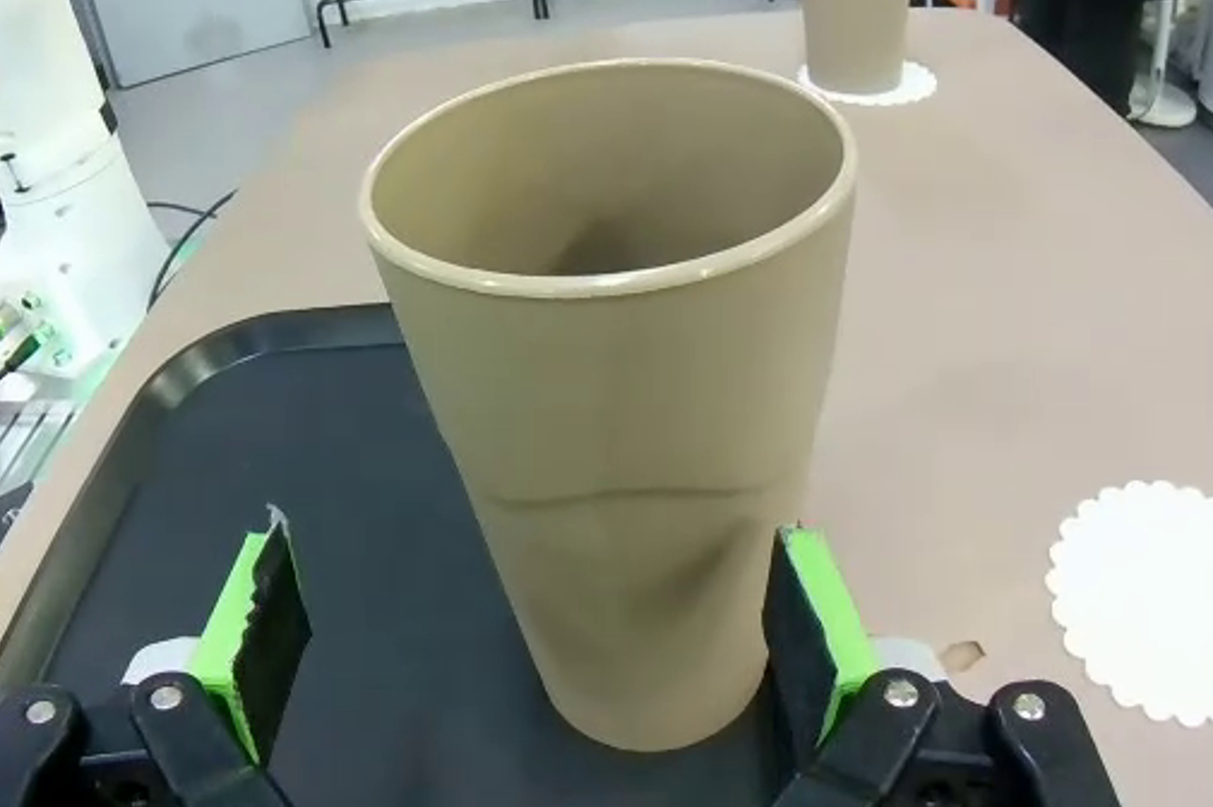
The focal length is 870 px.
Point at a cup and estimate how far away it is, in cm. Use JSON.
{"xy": [606, 241], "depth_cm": 19.5}
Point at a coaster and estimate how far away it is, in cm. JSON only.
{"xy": [1168, 577], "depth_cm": 21.7}
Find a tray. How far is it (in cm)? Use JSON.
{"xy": [421, 721], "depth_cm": 22.7}
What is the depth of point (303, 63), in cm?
366.7
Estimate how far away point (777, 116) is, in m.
0.159
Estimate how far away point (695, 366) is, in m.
0.122
